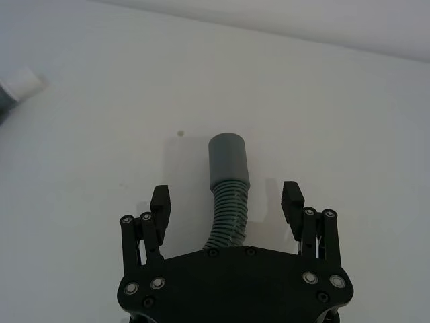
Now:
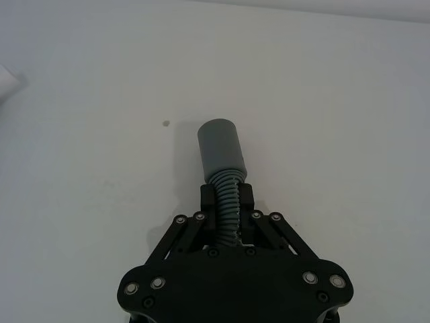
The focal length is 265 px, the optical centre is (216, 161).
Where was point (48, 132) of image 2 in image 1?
[65, 132]
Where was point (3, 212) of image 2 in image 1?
[18, 205]
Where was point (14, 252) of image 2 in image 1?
[27, 242]
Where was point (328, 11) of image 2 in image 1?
[331, 43]
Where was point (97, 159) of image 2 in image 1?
[111, 161]
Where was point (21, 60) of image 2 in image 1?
[44, 63]
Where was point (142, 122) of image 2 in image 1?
[155, 130]
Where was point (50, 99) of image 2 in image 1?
[69, 102]
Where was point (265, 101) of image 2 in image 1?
[271, 120]
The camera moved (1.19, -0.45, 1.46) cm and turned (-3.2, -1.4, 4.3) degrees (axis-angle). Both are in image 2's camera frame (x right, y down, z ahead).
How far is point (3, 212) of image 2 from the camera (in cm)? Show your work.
Same point in image 1: (18, 205)
Lens distortion: small
Corrected for the turn = (18, 205) rotated by (3.2, 1.4, -4.3) degrees = (33, 203)
Parallax in x = 33 - 3 = 30 px
Pixels from centre = 33 - 216 = -183 px
Depth = (focal length * move right - pixels from centre * move ahead) / parallax = (265 * 1.19 - (-183) * 1.46) / 30 = (315.35 - (-267.18)) / 30 = 582.53 / 30 = 19.4 cm
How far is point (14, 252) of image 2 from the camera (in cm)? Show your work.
Same point in image 1: (27, 242)
Lens distortion: small
Corrected for the turn = (27, 242) rotated by (3.2, 1.4, -4.3) degrees = (45, 238)
Parallax in x = 45 - 14 = 31 px
Pixels from centre = 45 - 216 = -171 px
Depth = (focal length * move right - pixels from centre * move ahead) / parallax = (265 * 1.19 - (-171) * 1.46) / 31 = (315.35 - (-249.66)) / 31 = 565.01 / 31 = 18.2 cm
